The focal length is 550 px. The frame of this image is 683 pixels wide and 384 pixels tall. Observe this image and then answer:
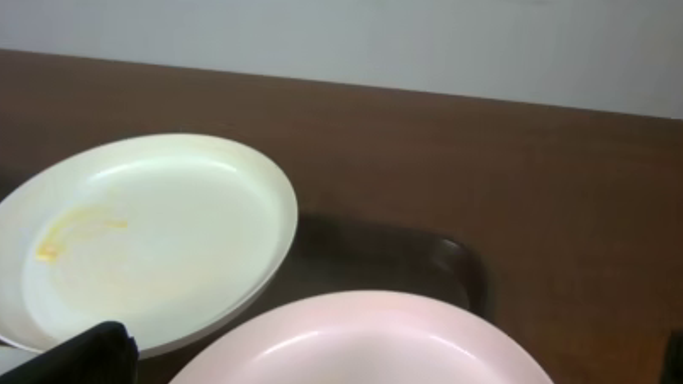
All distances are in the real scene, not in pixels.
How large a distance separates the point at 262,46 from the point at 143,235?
1.051 ft

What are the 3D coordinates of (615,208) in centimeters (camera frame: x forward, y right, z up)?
(43.1, 22.3, -1.4)

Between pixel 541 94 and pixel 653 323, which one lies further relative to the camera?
pixel 541 94

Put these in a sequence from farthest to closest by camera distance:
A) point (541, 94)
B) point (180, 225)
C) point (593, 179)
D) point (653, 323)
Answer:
point (541, 94) → point (593, 179) → point (180, 225) → point (653, 323)

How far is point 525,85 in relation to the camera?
0.59m

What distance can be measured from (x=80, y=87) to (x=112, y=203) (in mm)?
263

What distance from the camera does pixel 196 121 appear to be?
54.0 cm

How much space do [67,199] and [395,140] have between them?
27.4cm

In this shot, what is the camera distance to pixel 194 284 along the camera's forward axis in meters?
0.34

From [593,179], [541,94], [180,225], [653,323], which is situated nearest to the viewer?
[653,323]

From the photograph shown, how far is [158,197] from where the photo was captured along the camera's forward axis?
0.40m

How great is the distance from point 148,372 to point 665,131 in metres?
0.53

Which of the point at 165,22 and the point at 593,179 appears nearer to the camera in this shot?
the point at 593,179

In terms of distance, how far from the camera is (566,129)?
54.6 centimetres

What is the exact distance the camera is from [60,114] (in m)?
0.55

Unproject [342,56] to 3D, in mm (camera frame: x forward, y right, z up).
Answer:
(616, 2, 153)

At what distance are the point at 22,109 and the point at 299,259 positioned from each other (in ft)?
1.16

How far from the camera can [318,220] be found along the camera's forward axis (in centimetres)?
41.0

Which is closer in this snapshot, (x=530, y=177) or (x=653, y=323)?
(x=653, y=323)

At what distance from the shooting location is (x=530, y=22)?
21.81 inches

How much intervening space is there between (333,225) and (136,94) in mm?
302

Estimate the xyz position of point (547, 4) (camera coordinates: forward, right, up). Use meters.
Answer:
(0.540, 0.213, 0.194)

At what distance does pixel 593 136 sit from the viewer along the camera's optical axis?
21.14 inches
